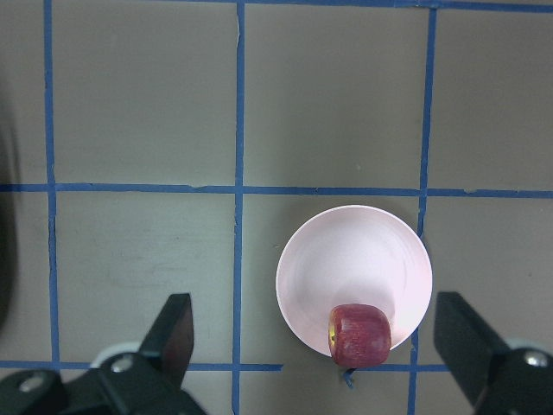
### Give a pixel on an apple, and its distance along the optical axis in inches.
column 358, row 336, 18.1 inches

### How far away does the spot at pixel column 537, row 297 sit from the point where this was shot (inches)?
21.4 inches

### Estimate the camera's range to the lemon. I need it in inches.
not in view

